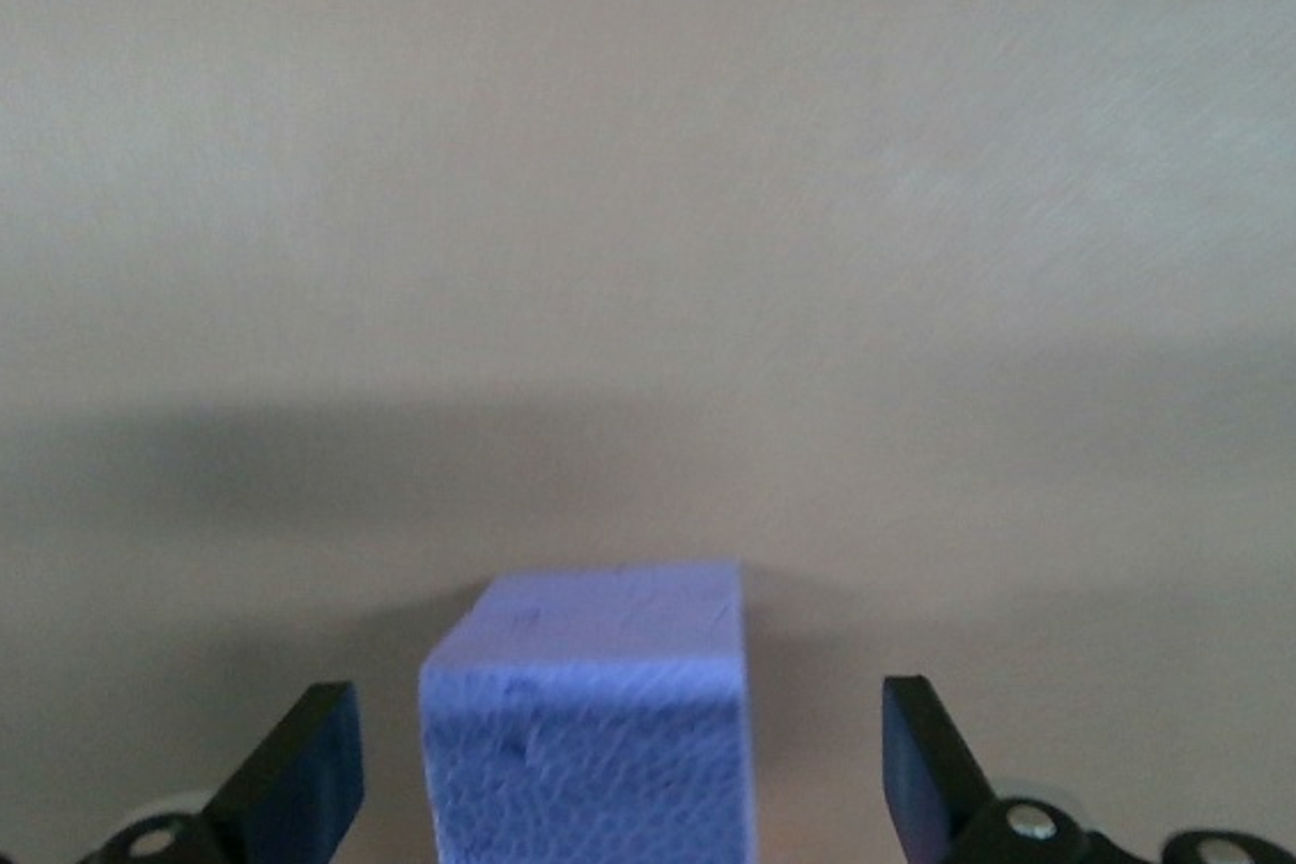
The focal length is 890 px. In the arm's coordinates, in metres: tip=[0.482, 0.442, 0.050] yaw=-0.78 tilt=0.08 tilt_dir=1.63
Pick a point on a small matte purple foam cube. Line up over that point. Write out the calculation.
Small matte purple foam cube: pixel (591, 743)
Spot straight below the gripper: (624, 690)
Gap right in the image ≈ -0.005 m
Gap up in the image ≈ -0.008 m
Image right, in the arm's axes = (cos(yaw), sin(yaw)) = (cos(-0.78), sin(-0.78)) = (0.711, -0.703)
Image up, in the arm's axes = (-sin(yaw), cos(yaw)) = (0.703, 0.711)
Move = gap right × image right + gap up × image up = -0.005 × (0.711, -0.703) + (-0.008) × (0.703, 0.711) = (-0.009, -0.002) m
Target = tip + move = (0.482, 0.442) + (-0.009, -0.002) = (0.473, 0.440) m
Distance to move = √((-0.009)² + (-0.002)²) = 0.009 m
Already lined up (within 0.02 m)? 0.009 < 0.02, so yes
